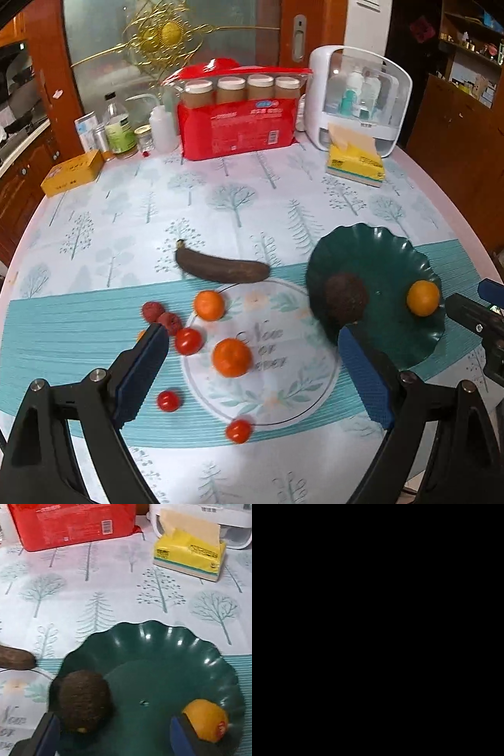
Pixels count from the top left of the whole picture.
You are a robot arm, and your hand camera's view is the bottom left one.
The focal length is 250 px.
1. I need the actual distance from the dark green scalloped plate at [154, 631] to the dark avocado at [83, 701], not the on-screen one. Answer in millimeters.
150
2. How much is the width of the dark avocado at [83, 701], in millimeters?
57
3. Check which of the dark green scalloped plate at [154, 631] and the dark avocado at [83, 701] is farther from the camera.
dark green scalloped plate
